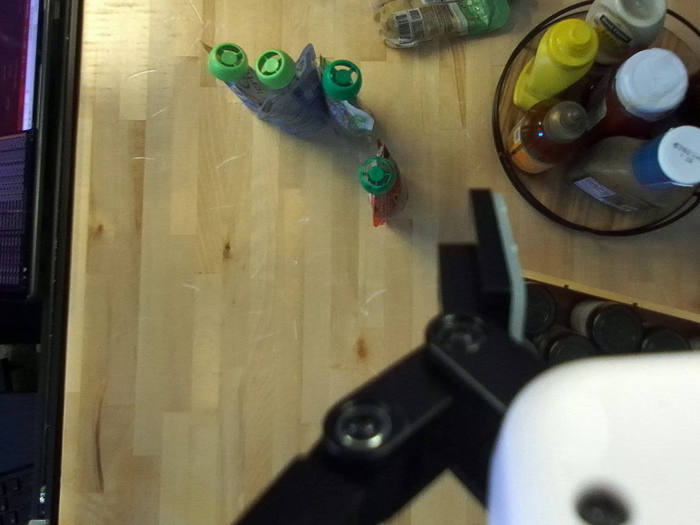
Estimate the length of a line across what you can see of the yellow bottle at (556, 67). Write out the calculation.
Actual size ≈ 4.2 cm
Edge pixels: (535, 54), (577, 80)
Size in pixels = sqrt((577 - 535)^2 + (80 - 54)^2) = 49 px
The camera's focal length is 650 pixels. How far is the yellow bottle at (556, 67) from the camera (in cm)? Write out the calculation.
Distance from the camera = focal length * actual size / size in pixels = 650 * 4.2 / 49 = 55.7 cm
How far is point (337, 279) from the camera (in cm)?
67.4
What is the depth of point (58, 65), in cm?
68.1
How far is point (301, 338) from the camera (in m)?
0.669
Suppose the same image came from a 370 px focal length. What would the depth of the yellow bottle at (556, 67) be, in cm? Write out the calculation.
Distance from the camera = focal length * actual size / size in pixels = 370 * 4.2 / 49 = 31.7 cm
